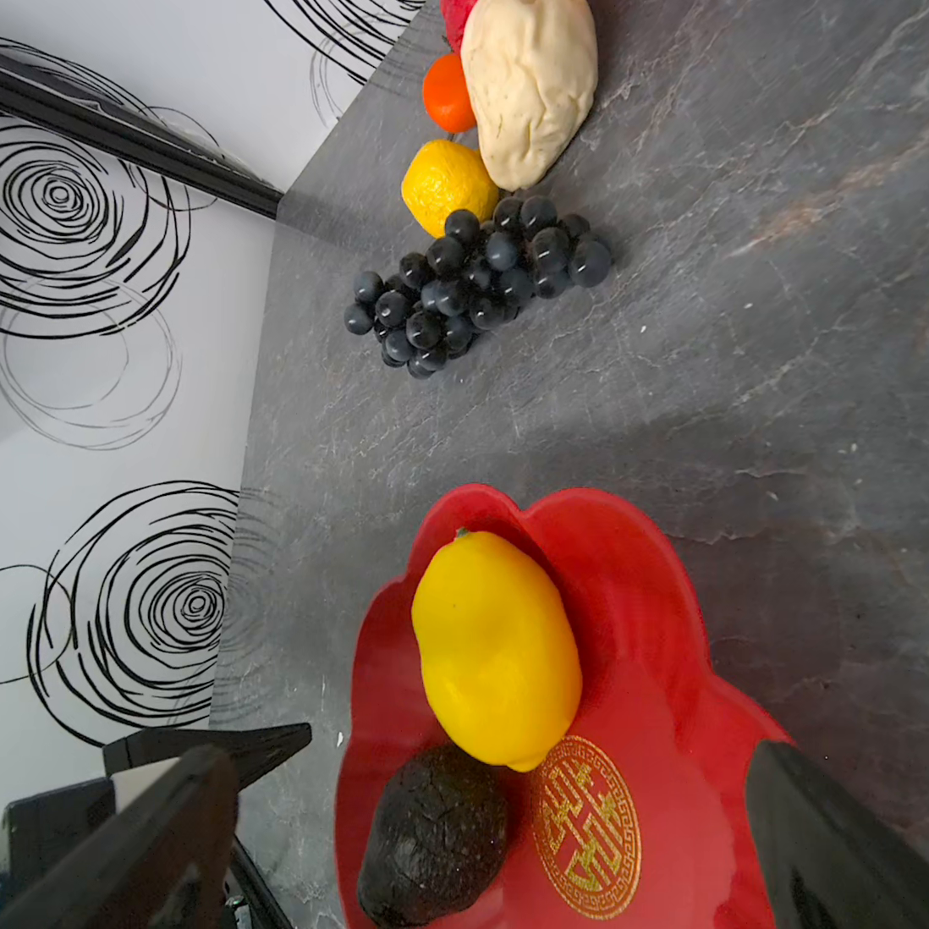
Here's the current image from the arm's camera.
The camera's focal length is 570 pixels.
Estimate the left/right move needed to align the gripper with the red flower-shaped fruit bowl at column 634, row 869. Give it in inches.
Right: 2.0in
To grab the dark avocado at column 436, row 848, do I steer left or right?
Left
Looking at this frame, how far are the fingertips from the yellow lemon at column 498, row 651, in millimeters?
107mm
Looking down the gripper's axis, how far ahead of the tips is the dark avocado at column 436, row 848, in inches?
3.0in
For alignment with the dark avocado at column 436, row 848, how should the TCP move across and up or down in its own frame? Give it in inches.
Left: 0.9in, down: 6.0in
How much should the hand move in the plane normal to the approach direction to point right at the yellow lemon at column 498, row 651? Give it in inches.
Right: 0.1in, down: 2.4in
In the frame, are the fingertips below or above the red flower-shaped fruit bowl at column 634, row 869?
Above
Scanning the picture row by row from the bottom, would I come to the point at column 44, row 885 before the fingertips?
Yes
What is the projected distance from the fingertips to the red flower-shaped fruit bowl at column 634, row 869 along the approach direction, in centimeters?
6.0cm
